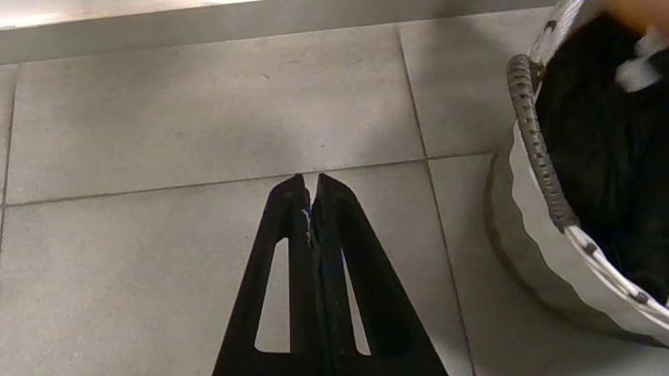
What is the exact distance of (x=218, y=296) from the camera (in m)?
0.67

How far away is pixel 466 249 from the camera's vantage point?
2.333ft

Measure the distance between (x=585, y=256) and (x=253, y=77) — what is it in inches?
20.76

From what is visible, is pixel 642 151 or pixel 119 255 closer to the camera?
pixel 642 151

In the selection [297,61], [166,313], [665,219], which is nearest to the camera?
[665,219]

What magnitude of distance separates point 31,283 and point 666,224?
26.56 inches

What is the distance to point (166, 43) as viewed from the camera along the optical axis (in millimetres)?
786

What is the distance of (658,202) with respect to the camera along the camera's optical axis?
43.3 centimetres

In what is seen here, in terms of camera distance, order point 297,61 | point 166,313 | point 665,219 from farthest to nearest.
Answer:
point 297,61, point 166,313, point 665,219

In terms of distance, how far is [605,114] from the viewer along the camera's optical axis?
0.45 m

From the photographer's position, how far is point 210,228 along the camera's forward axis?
0.70 m

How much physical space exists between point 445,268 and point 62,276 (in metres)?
0.49

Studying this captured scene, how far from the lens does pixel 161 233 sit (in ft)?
2.27

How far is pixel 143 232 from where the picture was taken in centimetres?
69.0

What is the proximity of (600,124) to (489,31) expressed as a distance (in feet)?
1.41

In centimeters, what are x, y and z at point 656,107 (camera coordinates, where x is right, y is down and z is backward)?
(24.4, -6.1, -45.2)

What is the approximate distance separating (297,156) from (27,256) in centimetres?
38.1

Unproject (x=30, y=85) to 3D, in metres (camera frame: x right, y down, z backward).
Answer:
(-0.444, -0.153, -0.757)

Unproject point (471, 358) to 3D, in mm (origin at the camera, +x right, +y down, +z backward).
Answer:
(161, 202, -661)

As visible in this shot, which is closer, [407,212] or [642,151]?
[642,151]

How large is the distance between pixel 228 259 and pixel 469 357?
1.036 ft

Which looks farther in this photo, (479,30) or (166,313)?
(479,30)

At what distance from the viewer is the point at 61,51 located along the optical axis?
0.76 m
